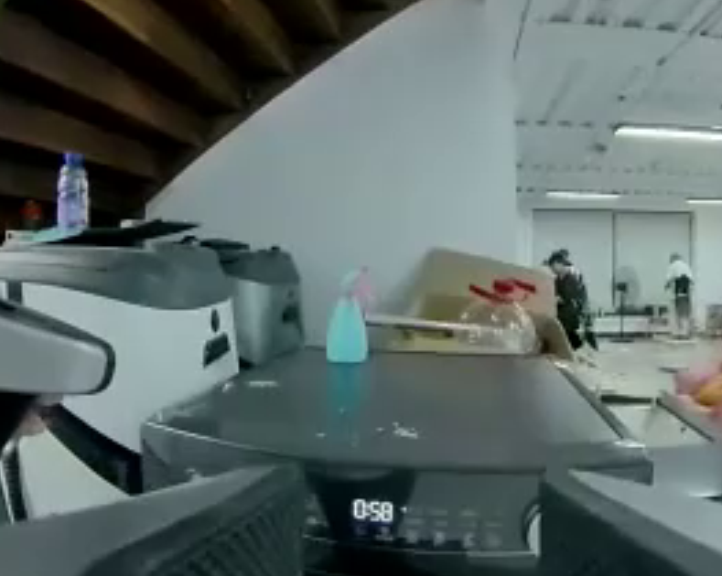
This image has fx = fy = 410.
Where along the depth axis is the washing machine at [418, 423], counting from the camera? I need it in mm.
495 millimetres, roughly.

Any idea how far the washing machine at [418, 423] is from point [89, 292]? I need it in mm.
About 587 millimetres.

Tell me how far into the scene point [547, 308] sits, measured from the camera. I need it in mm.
Its depth is about 1631 millimetres.

